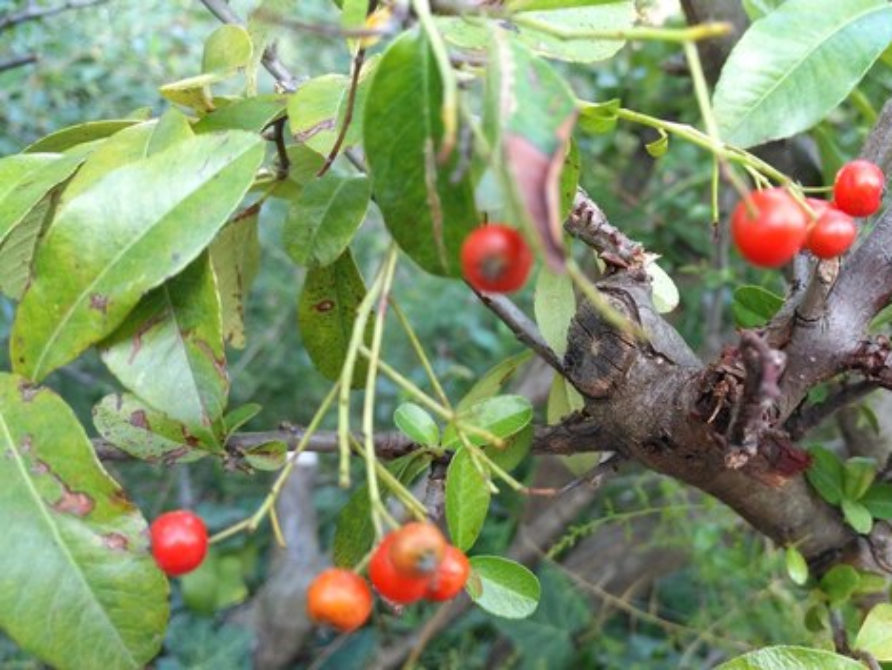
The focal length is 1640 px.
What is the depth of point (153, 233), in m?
0.19
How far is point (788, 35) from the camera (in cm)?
19.5
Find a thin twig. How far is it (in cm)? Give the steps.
Location: (347, 113)
Endpoints: (324, 174), (364, 46)
Apparent size = √((364 - 324)² + (174 - 46)²) = 134 px
Physical size ≈ 1.5 cm
Distance = focal length · physical size / apparent size = 1640 · 1.5 / 134 = 18.4 cm
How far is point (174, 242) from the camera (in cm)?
18.7
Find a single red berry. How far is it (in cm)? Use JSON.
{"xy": [769, 227], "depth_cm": 16.5}
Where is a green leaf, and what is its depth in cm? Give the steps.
Location: (126, 244)
Endpoints: (12, 353), (248, 134)
Apparent size = √((248 - 12)² + (353 - 134)²) = 322 px
Physical size ≈ 3.7 cm
Distance = focal length · physical size / apparent size = 1640 · 3.7 / 322 = 18.8 cm
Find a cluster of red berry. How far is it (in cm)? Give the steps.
Location: (339, 587)
Endpoints: (153, 549), (465, 583)
Apparent size = √((465 - 153)² + (583 - 549)²) = 314 px
Physical size ≈ 3.3 cm
Distance = focal length · physical size / apparent size = 1640 · 3.3 / 314 = 17.2 cm
